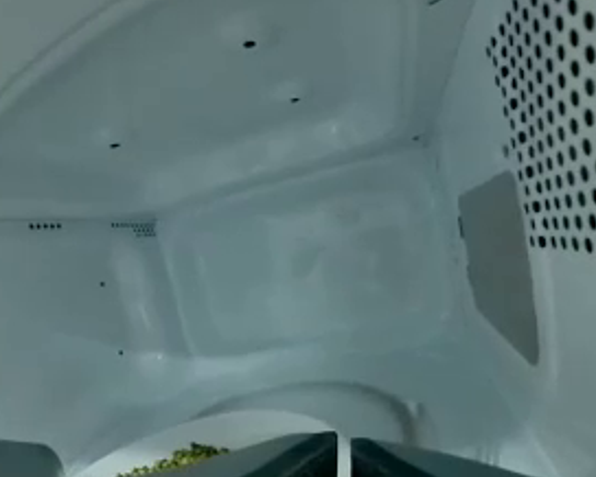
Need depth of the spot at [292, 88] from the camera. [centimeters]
17.9 cm, roughly.
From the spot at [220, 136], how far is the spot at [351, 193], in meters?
My estimate is 0.115 m.
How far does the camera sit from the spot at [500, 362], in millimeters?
About 139 mm.
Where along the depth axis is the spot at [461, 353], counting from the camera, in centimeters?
It's 21.9 cm away.
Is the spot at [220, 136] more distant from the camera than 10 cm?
Yes.
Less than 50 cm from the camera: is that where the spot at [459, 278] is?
Yes.
